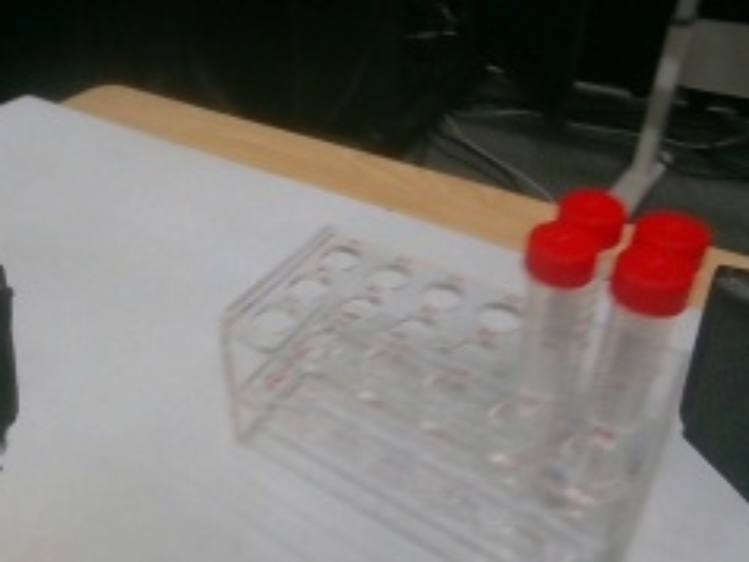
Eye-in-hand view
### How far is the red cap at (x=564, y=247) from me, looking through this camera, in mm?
201 millimetres.

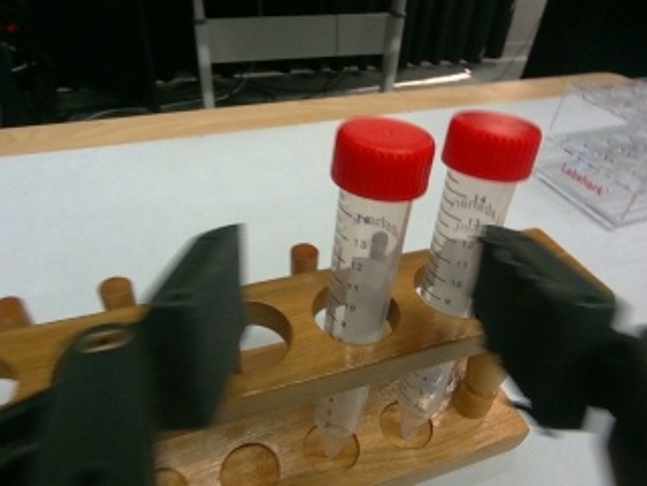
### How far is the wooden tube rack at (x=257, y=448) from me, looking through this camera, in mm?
158 millimetres.

